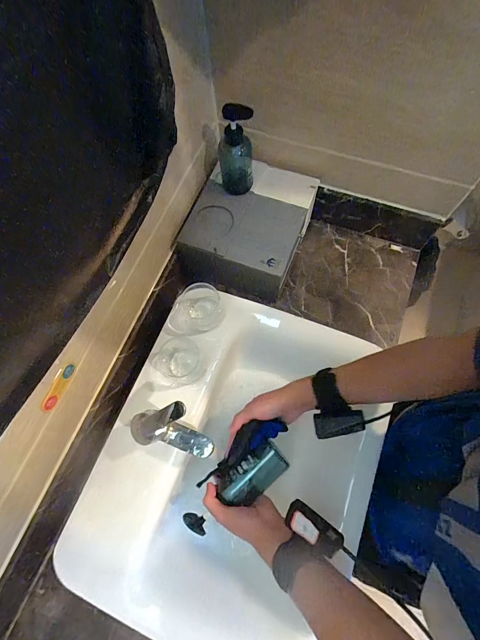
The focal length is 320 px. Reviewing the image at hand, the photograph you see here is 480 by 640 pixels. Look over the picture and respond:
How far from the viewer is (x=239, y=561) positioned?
0.54 m

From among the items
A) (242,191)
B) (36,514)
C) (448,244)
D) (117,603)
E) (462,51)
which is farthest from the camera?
(448,244)

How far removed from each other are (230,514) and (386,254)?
2.092ft

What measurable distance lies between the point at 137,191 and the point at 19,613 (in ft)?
2.40

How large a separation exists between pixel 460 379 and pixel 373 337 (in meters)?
0.32

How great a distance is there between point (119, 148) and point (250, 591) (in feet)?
2.23

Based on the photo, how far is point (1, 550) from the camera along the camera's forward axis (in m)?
0.50

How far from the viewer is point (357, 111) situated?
57.0 cm

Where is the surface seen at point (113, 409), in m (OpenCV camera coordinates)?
(-0.239, 0.169, 0.608)

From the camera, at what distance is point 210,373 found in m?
0.59

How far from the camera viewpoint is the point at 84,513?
516 mm

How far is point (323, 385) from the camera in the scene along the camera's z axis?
46.9cm

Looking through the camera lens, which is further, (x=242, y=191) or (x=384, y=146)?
(x=242, y=191)

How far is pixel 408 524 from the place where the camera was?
1.567ft

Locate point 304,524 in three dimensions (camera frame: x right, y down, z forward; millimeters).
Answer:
(81, 255, 399)

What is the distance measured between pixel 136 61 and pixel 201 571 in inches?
27.88

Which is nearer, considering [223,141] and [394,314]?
[223,141]

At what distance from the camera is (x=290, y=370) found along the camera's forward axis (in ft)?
2.11

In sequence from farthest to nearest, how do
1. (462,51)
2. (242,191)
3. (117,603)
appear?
(242,191), (117,603), (462,51)

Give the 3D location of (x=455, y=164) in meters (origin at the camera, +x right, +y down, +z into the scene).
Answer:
(0.393, -0.282, 0.584)

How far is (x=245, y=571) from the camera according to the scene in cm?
52.9

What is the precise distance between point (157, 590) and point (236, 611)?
127 millimetres

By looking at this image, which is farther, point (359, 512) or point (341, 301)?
point (341, 301)
